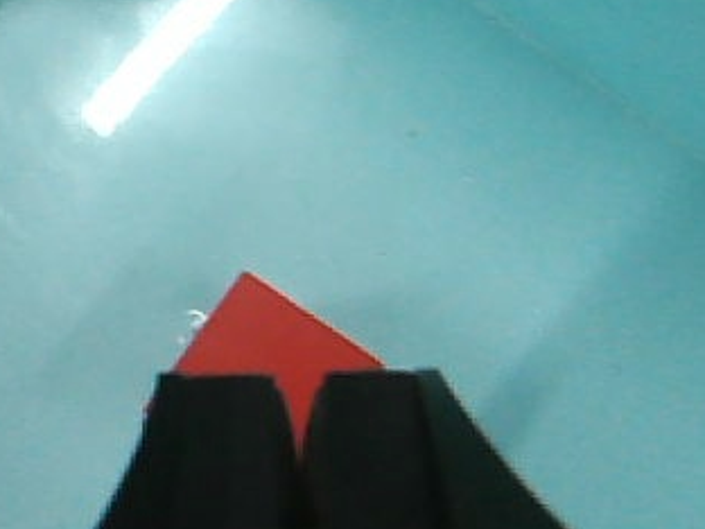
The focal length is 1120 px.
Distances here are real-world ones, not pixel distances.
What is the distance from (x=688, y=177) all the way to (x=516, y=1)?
58 millimetres

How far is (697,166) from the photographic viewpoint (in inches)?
10.44

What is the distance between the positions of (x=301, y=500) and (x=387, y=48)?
7.99 inches

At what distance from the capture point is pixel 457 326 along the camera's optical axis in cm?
25.9

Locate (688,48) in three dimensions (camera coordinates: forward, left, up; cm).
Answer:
(23.1, -6.9, 4.5)

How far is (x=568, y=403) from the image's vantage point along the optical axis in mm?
252

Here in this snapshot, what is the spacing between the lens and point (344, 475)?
0.094m

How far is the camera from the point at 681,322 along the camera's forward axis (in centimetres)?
25.5

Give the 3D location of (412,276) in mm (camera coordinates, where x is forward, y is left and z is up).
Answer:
(263, -14, -3)

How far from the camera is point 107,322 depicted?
0.265 m

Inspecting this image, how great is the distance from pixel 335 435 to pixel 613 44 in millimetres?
175

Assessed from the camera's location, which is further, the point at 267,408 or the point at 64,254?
the point at 64,254

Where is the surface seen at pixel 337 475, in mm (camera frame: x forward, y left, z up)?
(94, 1, -17)

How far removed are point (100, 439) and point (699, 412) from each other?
0.132 m

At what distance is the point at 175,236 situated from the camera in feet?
0.887

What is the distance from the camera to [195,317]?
0.264 meters

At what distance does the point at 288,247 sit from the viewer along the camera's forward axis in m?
0.267

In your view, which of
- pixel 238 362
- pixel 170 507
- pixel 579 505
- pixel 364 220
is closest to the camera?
pixel 170 507

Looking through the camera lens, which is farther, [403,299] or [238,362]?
[403,299]

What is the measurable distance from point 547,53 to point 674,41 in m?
0.046

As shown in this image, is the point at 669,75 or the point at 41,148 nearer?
the point at 669,75

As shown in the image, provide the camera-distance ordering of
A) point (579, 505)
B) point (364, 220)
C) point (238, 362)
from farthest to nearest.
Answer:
point (364, 220), point (579, 505), point (238, 362)

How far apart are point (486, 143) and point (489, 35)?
0.030 m
